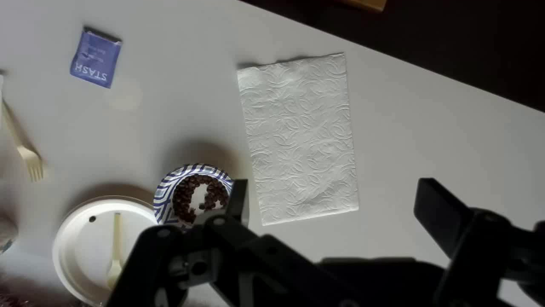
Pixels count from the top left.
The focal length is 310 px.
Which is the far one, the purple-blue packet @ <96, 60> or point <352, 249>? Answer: Probably point <352, 249>.
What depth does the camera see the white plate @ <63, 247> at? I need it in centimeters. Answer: Approximately 54.7 centimeters.
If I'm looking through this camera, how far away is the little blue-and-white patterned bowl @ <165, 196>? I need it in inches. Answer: Roughly 20.8 inches from the viewpoint.
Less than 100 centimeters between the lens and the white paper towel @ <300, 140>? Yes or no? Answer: Yes
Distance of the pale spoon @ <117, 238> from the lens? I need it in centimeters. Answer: It's about 56.3 centimeters away.
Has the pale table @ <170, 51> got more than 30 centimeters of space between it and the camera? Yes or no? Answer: Yes
